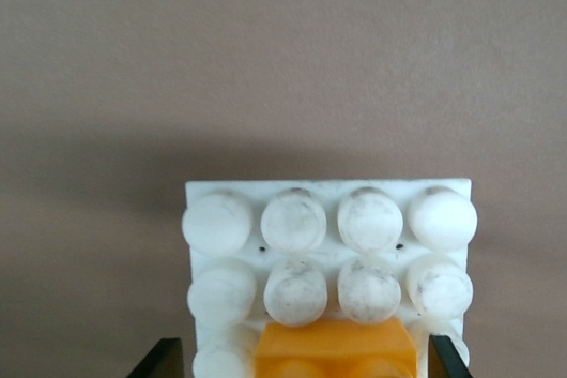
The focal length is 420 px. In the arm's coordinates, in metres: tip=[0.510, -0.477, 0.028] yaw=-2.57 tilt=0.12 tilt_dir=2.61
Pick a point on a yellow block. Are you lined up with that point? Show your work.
Yellow block: at (336, 376)
Spot straight below the gripper: (307, 344)
Error right in the image ~ 0.011 m
Error up in the image ~ -0.005 m
Image right, in the arm's axes = (cos(yaw), sin(yaw)) = (cos(-2.57), sin(-2.57)) = (-0.841, -0.541)
Image up, in the arm's axes = (-sin(yaw), cos(yaw)) = (0.541, -0.841)
Move = error right * image right + error up * image up = 0.011 * (-0.841, -0.541) + (-0.005) * (0.541, -0.841) = (-0.012, -0.002) m
Target = tip + move = (0.510, -0.477) + (-0.012, -0.002) = (0.498, -0.479) m
Distance to move = sqrt((-0.012)**2 + (-0.002)**2) = 0.012 m
Lined up (within 0.02 m)? 0.012 < 0.02, so yes
